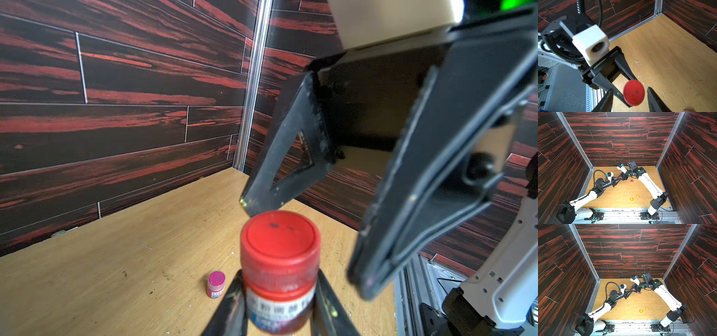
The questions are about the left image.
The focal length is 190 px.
1. From the camera's viewpoint, is the red jar at pixel (279, 271) closer in than the surface at (203, 207)?
yes
2. How far away from the viewer does the surface at (276, 120) sit (cm)? Roughly is fine.
Estimated at 11 cm.
3. Depth estimate for the surface at (451, 63), please. Answer in cm. Roughly is fine.
It's about 6 cm away.
4. How much farther off is the surface at (285, 138) than the surface at (274, 291) (cm)? Roughly is fine.
That's about 4 cm.
5. Work out how far the surface at (124, 316) is from the camera's viewpoint. Answer in cm. Roughly is fine.
I'd say 31 cm.
6. From the viewpoint of this shot, is the surface at (307, 258) under 10 cm away?
yes
